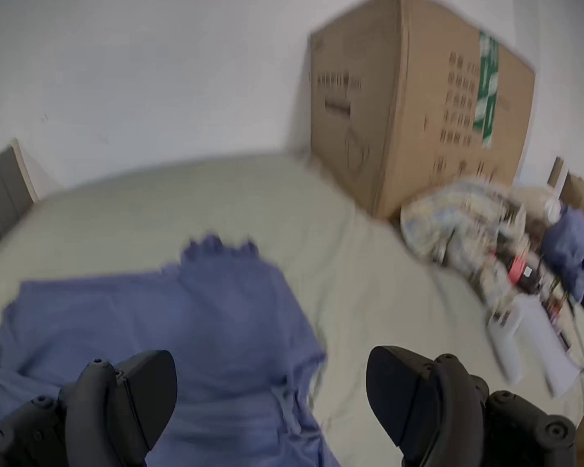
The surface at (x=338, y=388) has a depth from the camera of twenty-three centimetres.
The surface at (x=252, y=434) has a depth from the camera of eighteen centimetres.
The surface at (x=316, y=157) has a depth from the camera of eighty-nine centimetres.
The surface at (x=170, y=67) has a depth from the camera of sixty-nine centimetres.
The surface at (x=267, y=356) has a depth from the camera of twenty-six centimetres.
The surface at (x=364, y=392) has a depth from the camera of twenty-two centimetres.
